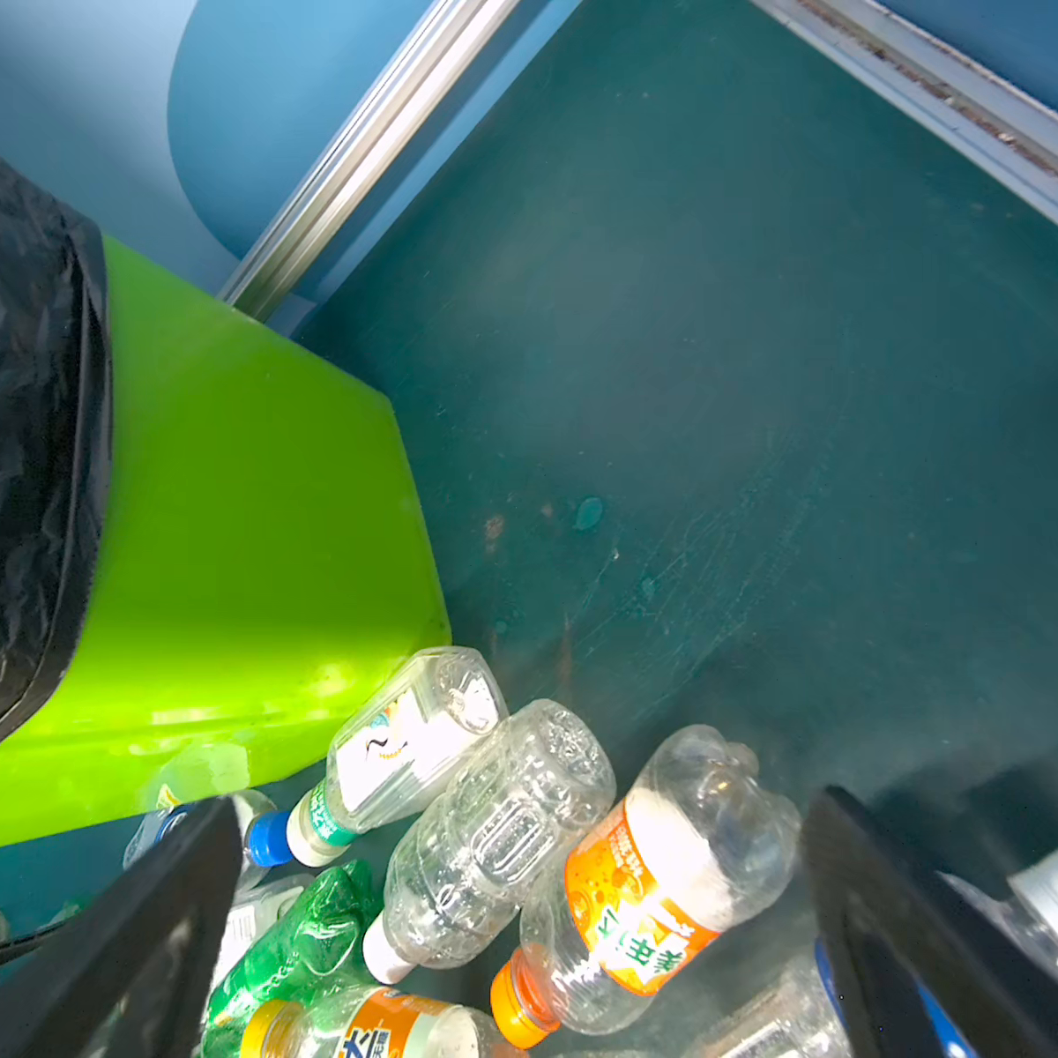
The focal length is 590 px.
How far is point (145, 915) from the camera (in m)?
0.07
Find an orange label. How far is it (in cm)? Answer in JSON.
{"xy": [642, 935], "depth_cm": 22.7}
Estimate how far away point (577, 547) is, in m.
0.34
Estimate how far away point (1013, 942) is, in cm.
6.5
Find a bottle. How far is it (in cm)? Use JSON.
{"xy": [525, 799], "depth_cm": 26.6}
